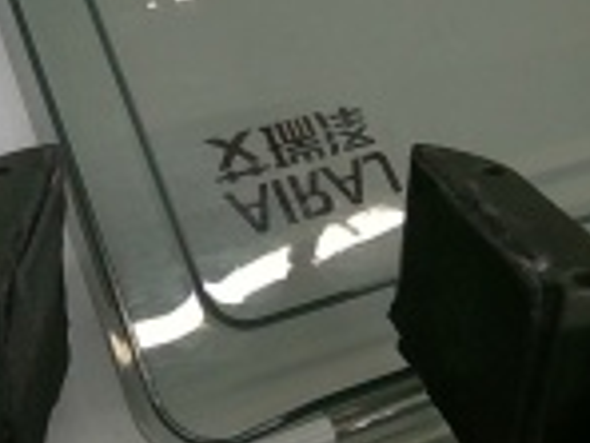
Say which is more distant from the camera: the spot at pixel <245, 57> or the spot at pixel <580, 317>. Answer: The spot at pixel <245, 57>.
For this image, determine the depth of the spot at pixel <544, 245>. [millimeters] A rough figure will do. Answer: About 82 millimeters.
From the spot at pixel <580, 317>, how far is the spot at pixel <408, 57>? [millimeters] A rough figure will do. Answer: About 82 millimeters.
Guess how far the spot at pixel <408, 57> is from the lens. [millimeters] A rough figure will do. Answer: About 150 millimeters.
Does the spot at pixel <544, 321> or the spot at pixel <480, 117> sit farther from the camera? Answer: The spot at pixel <480, 117>.
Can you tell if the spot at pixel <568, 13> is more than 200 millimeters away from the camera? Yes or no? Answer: No.
